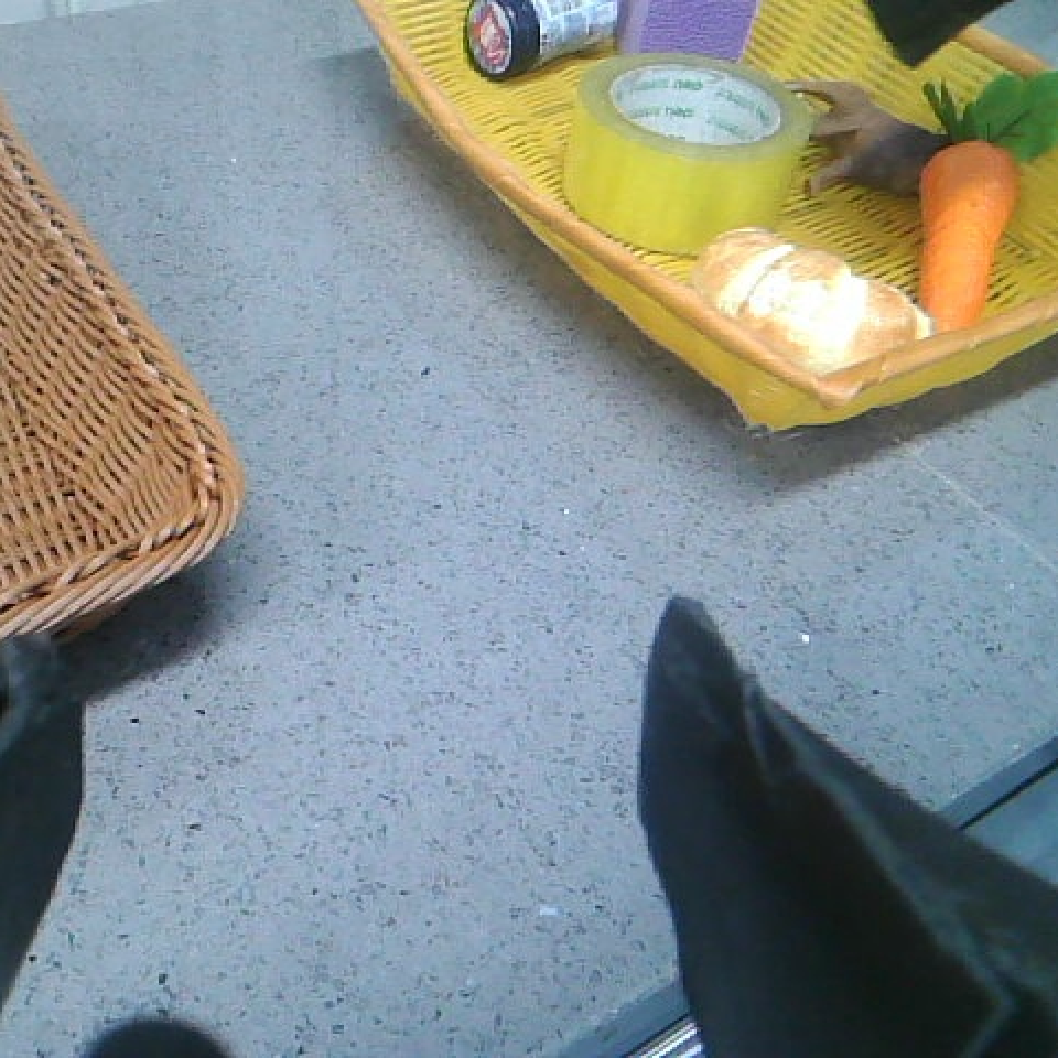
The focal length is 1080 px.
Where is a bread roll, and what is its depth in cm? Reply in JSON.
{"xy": [805, 300], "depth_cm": 40.8}
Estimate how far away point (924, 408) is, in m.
0.459
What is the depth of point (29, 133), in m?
0.570
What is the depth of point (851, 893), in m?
0.079
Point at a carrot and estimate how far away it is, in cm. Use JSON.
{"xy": [957, 212], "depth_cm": 48.7}
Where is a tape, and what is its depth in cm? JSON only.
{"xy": [688, 150], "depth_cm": 48.5}
